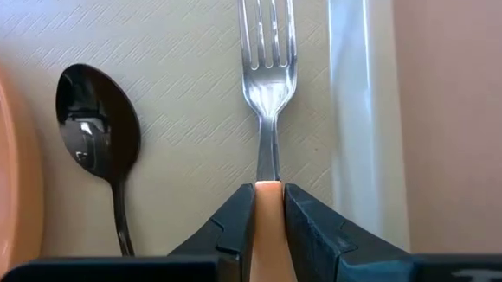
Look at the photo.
Operator: If I want a cropped picture showing the dark spoon located at 99,119 without the fork located at 267,76, should I cut from the right or left side?
Robot: right
Operator: Which of the dark spoon located at 99,119 or the fork located at 267,76 would a wiper moving upward from the image's bottom border reach sooner?
Robot: the dark spoon
Operator: With only rightward moves allowed in the camera's view, which of the dark spoon located at 99,119 or the fork located at 267,76 should be moved to close the gap between them?
Robot: the dark spoon
